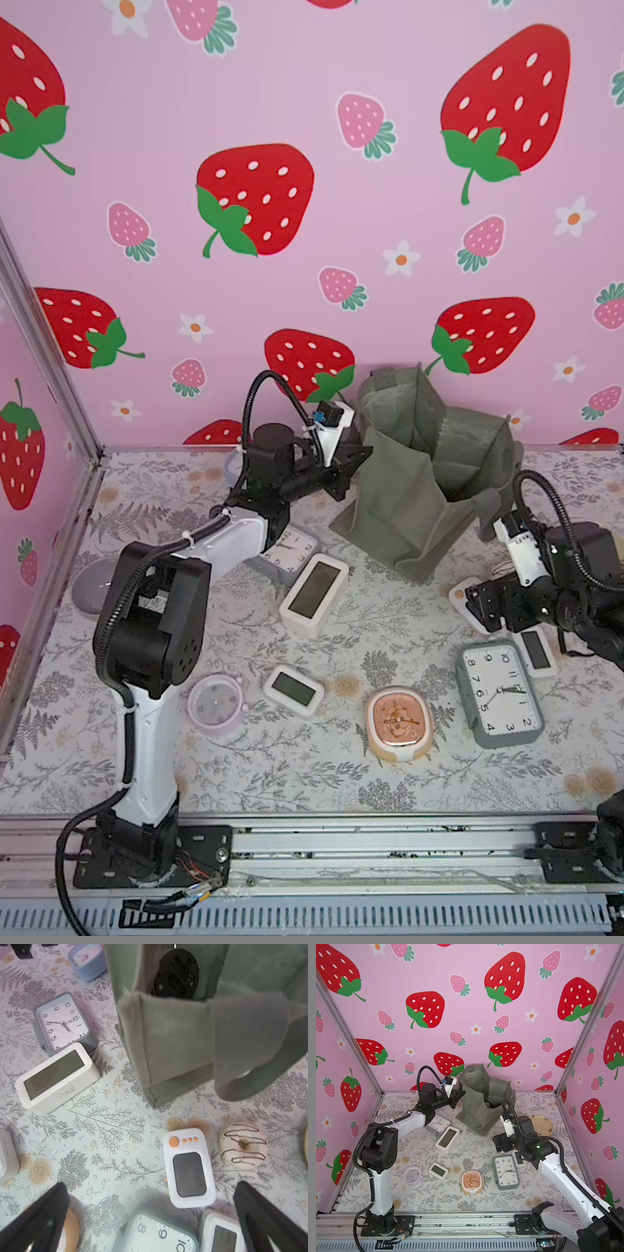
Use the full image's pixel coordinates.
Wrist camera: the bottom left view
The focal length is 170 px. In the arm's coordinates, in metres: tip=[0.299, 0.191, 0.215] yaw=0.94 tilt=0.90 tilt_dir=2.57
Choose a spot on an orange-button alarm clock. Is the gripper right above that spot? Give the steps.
Orange-button alarm clock: at (189, 1168)
Going straight down, the gripper lands at: (161, 1185)
Error right in the picture ≈ 0.043 m
Error up in the picture ≈ 0.023 m
Picture right, in the arm's axes = (cos(yaw), sin(yaw)) = (cos(0.94), sin(0.94)) = (0.590, 0.808)
Picture up, in the arm's axes = (-sin(yaw), cos(yaw)) = (-0.808, 0.590)
Move = error right · picture right + error up · picture up = 0.043 · (0.590, 0.808) + 0.023 · (-0.808, 0.590) = (0.007, 0.048) m
New position = tip + move = (0.299, 0.191) + (0.007, 0.048) = (0.306, 0.239) m
Length of the move = √(0.007² + 0.048²) = 0.049 m
Lined up (within 0.02 m)? 0.049 ≥ 0.02, so no
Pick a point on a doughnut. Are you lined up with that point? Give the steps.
Doughnut: at (243, 1146)
Going straight down, the gripper lands at: (161, 1185)
Error right in the picture ≈ 0.130 m
Error up in the picture ≈ 0.053 m
Picture right, in the arm's axes = (cos(yaw), sin(yaw)) = (cos(0.94), sin(0.94)) = (0.590, 0.808)
Picture up, in the arm's axes = (-sin(yaw), cos(yaw)) = (-0.808, 0.590)
Move = error right · picture right + error up · picture up = 0.130 · (0.590, 0.808) + 0.053 · (-0.808, 0.590) = (0.034, 0.136) m
New position = tip + move = (0.299, 0.191) + (0.034, 0.136) = (0.333, 0.327) m
Length of the move = √(0.034² + 0.136²) = 0.140 m
Lined up (within 0.02 m)? 0.140 ≥ 0.02, so no
